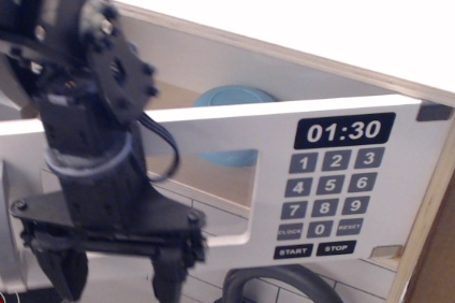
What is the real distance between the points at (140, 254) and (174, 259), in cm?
2.4
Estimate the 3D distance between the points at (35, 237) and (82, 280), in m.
0.052
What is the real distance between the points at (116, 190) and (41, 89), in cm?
5.9
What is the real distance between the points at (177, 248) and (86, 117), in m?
0.089
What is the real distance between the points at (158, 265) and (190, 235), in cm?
2.2
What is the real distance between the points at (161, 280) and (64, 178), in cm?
7.5
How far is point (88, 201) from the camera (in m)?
0.309
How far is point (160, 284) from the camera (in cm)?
33.7
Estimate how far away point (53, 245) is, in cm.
34.3
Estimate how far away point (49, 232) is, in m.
0.345
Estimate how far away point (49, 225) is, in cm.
34.4
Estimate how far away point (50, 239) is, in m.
0.345
